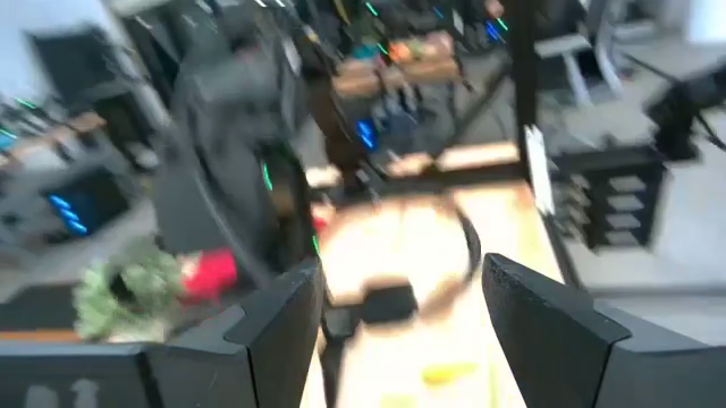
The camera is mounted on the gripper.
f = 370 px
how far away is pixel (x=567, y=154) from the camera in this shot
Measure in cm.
Its depth is about 74.5 centimetres.
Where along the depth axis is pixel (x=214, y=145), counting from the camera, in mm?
Approximately 203 millimetres.
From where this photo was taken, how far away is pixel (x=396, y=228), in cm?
Pixel (x=396, y=228) sits about 69.8 centimetres away.
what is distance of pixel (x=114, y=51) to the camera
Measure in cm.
About 394.6 centimetres from the camera.
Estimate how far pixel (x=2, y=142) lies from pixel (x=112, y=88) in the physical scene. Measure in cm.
Around 124.2 centimetres, point to point.
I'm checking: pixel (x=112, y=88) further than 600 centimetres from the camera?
Nope.
